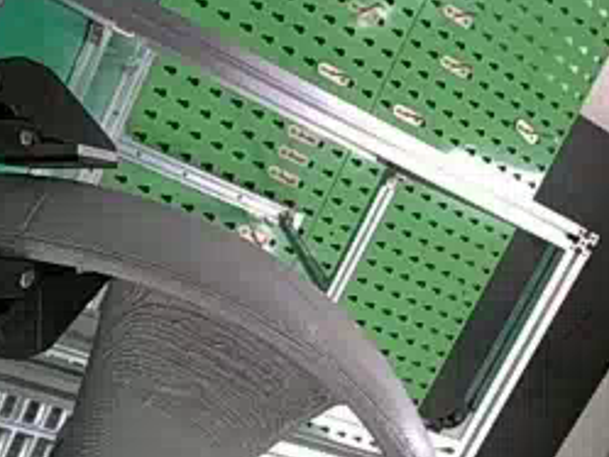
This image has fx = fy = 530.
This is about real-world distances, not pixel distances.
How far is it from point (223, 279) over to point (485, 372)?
13.6 inches
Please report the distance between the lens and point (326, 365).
5.7 inches
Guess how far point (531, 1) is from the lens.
47.0 inches
